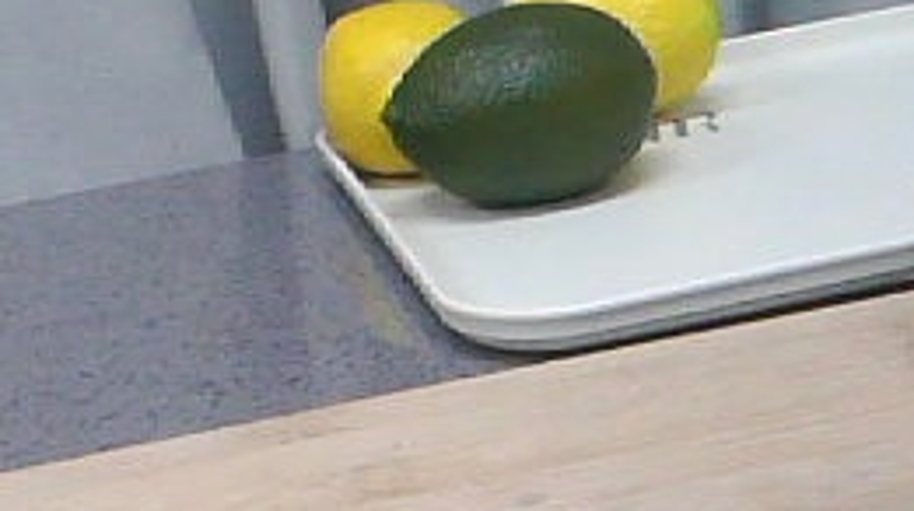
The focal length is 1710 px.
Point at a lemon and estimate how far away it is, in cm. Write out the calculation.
Pixel: (372, 43)
Endpoints: (352, 161), (402, 1)
Size in pixels = sqrt((402 - 352)^2 + (161 - 1)^2) = 168 px
Real size ≈ 5.9 cm
Distance from the camera = focal length * real size / size in pixels = 1710 * 5.9 / 168 = 60.1 cm
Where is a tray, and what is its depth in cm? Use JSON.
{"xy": [793, 190], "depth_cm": 53.0}
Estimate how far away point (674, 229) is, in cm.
51.3
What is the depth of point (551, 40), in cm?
53.1
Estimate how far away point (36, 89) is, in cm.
67.9
